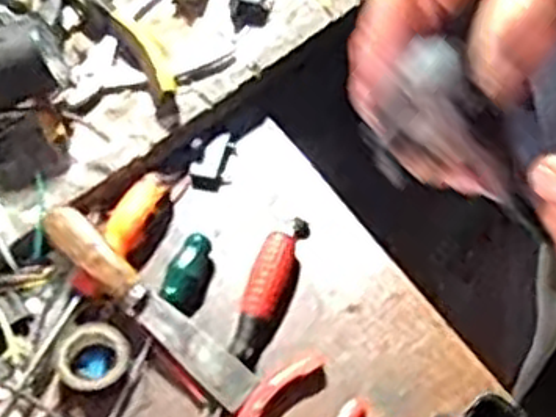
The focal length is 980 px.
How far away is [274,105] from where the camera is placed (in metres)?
0.659

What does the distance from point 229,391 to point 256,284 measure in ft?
0.217

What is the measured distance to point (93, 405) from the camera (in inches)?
22.67

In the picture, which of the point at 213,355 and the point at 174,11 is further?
the point at 174,11

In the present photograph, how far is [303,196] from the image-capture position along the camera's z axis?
632mm

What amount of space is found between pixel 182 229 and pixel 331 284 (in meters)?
0.104

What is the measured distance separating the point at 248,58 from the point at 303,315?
6.92 inches

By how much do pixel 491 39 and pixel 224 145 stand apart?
0.353 metres

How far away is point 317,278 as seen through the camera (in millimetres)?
604

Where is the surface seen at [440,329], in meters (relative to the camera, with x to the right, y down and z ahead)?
(0.098, 0.073, 0.583)

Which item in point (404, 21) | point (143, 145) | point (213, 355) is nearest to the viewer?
point (404, 21)

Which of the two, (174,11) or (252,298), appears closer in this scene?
(252,298)

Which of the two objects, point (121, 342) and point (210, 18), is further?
point (210, 18)

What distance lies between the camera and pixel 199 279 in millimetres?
597

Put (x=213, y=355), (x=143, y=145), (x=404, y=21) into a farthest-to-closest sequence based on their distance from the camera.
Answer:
(x=143, y=145) > (x=213, y=355) > (x=404, y=21)

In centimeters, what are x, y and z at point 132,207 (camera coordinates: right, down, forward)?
(-9.0, 0.0, 61.2)

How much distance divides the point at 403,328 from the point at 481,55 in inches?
11.94

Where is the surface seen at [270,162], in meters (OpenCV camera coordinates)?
(-0.005, -0.031, 0.653)

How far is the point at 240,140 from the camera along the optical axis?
659mm

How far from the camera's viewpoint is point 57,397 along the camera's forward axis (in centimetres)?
58.3

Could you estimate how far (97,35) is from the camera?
664 millimetres

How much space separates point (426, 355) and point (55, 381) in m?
0.220

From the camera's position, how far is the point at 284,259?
594 millimetres
